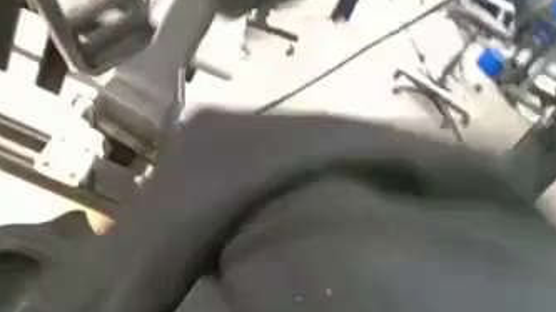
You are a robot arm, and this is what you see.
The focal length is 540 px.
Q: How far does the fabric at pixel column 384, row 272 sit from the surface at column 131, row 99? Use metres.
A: 0.471 m
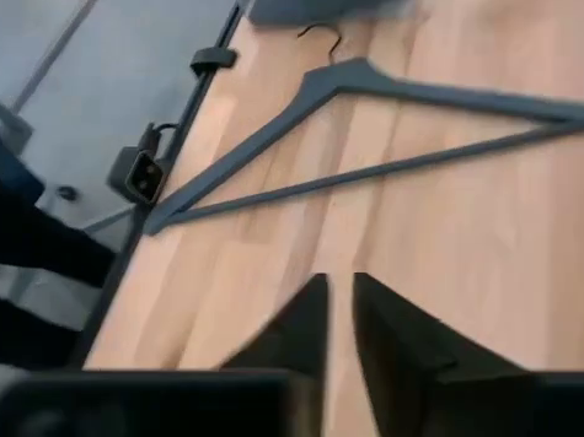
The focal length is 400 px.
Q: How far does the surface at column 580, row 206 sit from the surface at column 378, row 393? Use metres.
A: 0.338 m
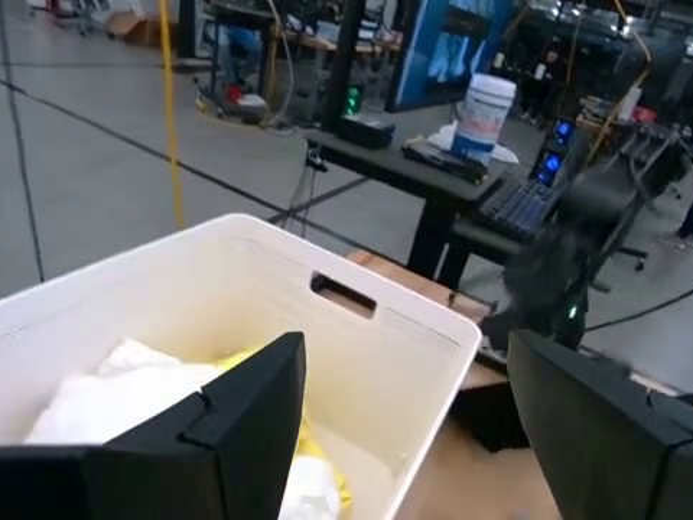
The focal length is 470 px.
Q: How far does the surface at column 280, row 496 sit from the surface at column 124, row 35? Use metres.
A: 6.894 m
